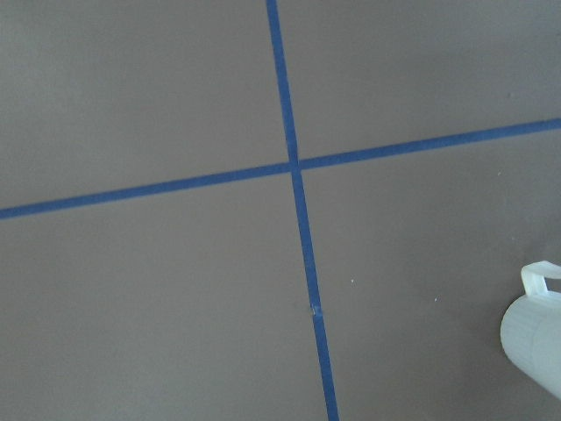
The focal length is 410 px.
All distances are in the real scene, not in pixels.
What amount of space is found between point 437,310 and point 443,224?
80 mm

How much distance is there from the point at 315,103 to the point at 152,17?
17.4 centimetres

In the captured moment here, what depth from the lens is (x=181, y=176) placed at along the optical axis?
383 millimetres

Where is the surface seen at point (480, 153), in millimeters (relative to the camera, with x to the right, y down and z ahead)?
(184, -54, 376)

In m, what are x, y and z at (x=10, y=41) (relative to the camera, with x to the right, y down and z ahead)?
(-0.259, -0.164, 0.388)

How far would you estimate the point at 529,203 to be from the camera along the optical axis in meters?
0.37

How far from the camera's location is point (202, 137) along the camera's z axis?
1.255ft

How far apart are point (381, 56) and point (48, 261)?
367mm

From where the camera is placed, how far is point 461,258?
1.233 feet

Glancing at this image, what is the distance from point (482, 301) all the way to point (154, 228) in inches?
12.26

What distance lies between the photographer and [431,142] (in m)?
0.38

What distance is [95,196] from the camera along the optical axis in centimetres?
38.5

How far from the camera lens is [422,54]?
37.8 cm

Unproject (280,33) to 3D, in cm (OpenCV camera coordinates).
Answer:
(-0.1, -16.7, 38.1)

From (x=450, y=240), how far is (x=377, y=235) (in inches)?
2.63

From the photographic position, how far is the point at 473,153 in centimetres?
37.6

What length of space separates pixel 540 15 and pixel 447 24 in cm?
8.6

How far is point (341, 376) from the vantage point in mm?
377
